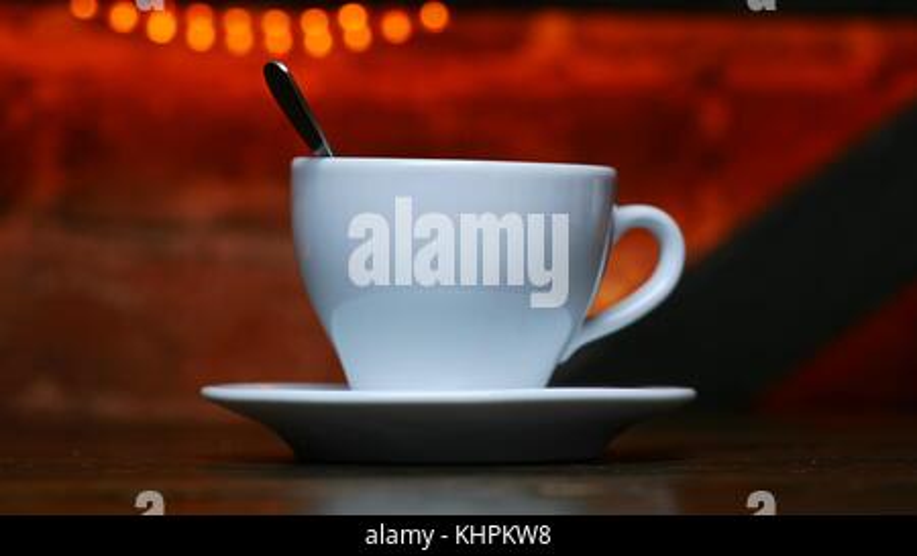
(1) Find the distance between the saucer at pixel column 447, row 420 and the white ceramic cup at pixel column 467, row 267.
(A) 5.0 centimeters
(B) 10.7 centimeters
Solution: A
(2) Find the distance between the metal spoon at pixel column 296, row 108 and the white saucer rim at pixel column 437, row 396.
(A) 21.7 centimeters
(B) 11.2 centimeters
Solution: B
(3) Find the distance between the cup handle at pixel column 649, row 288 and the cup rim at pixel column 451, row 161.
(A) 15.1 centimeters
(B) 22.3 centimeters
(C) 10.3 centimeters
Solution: C
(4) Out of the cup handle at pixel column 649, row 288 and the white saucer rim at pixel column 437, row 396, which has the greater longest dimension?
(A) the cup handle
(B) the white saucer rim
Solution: B
